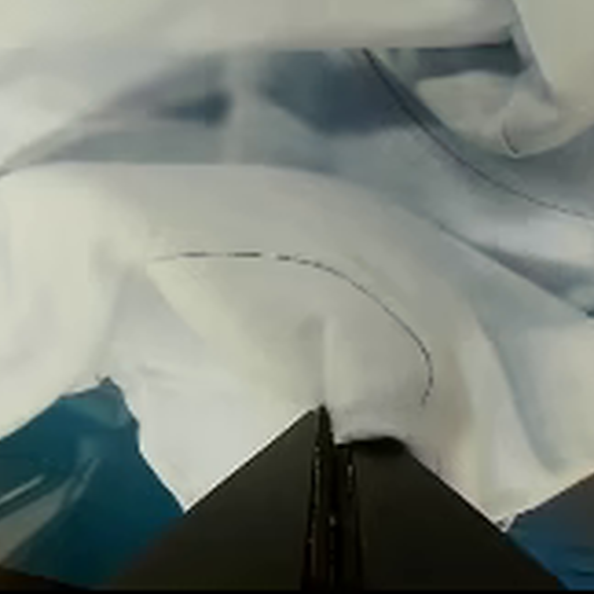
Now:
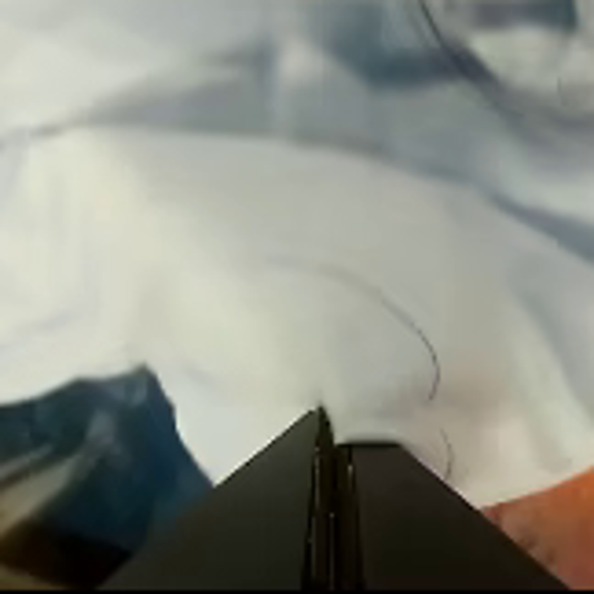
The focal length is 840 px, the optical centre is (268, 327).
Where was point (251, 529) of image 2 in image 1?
on the gripper
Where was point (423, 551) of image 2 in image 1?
on the gripper
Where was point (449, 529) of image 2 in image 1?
on the gripper
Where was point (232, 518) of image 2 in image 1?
on the gripper
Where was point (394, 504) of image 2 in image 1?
on the gripper
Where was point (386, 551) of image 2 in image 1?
on the gripper
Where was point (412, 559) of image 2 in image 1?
on the gripper
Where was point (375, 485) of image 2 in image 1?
on the gripper
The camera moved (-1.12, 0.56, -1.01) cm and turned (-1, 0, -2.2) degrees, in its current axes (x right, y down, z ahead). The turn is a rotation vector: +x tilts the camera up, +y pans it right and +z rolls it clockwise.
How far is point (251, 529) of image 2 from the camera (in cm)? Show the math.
Match in image 1: it moves with the camera, so can't triangulate
Estimated depth ≈ 11.5 cm
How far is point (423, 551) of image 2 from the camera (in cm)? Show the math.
Match in image 1: it moves with the camera, so can't triangulate
Estimated depth ≈ 11.0 cm
